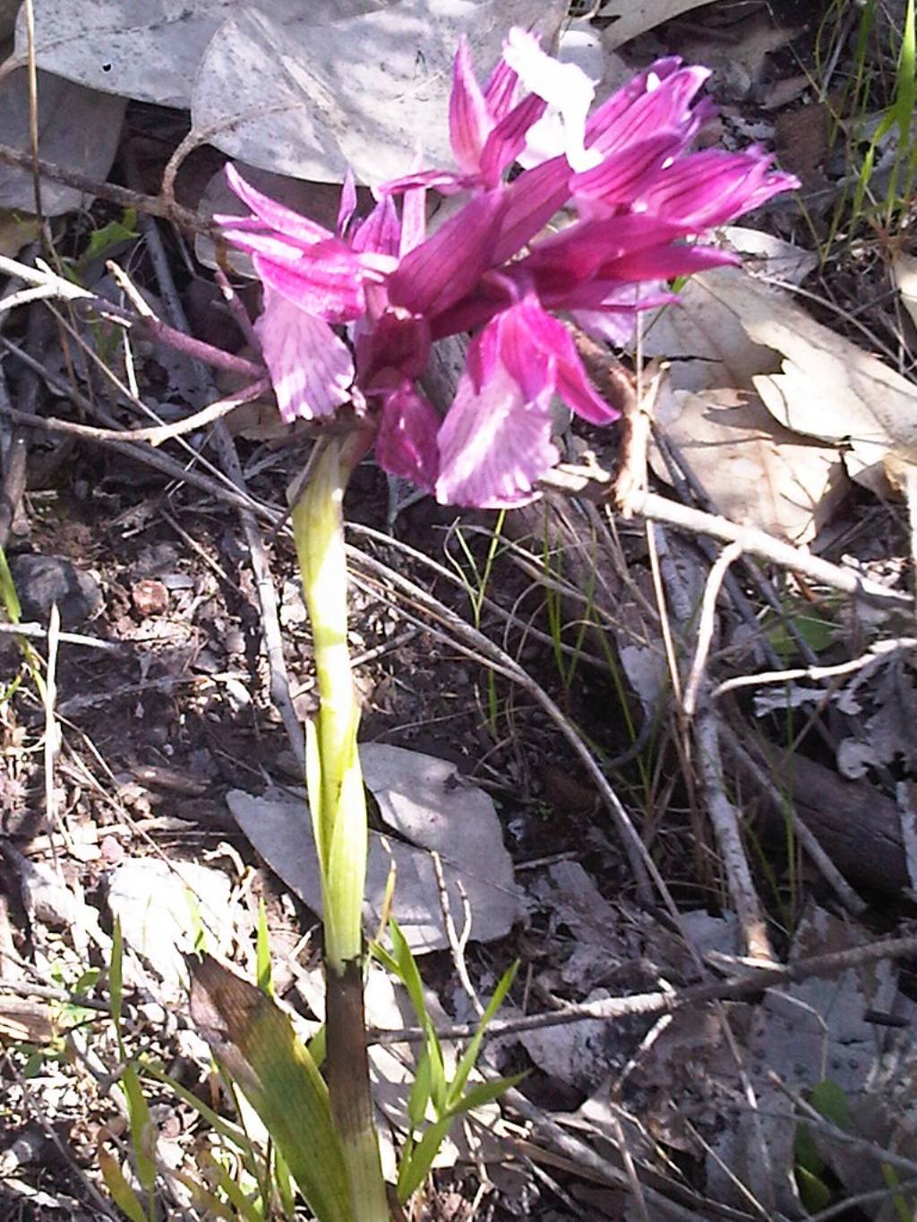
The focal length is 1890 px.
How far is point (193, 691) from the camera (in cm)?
32.0
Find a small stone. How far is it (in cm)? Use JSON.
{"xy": [55, 589], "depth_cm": 32.5}
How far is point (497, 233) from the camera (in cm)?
22.9
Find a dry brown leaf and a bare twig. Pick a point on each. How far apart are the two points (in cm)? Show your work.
Dry brown leaf: pixel (750, 462), depth ≈ 33.0 cm
Bare twig: pixel (248, 525), depth ≈ 32.3 cm
Difference across the image ≈ 8.8 cm
Depth difference = 33.0 - 32.3 = 0.7 cm
Straight-line distance = sqrt(difference across the image^2 + depth difference^2) = sqrt(8.8^2 + 0.7^2) = 8.8 cm
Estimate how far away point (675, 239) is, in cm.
22.7
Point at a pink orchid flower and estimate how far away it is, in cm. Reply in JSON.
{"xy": [497, 264], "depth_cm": 23.0}
